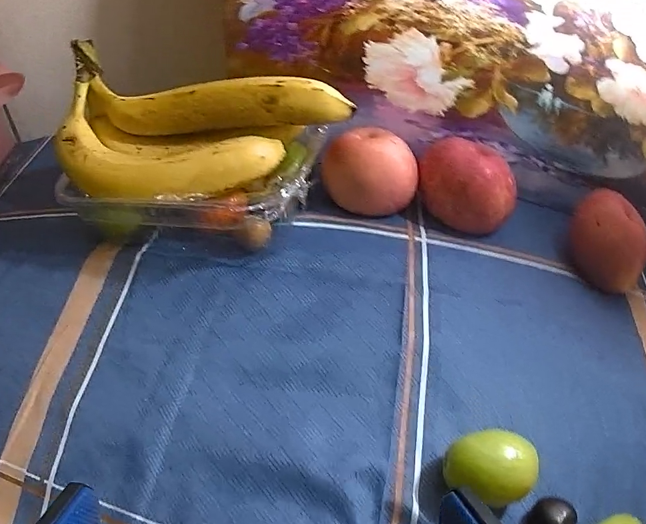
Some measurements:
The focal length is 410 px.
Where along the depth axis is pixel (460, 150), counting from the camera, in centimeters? Approx. 28.7 centimeters.
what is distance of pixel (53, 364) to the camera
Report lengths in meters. Approx. 0.214 meters.
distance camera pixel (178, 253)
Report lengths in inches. Approx. 11.0 inches.
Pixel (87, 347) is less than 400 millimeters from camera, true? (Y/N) Y.
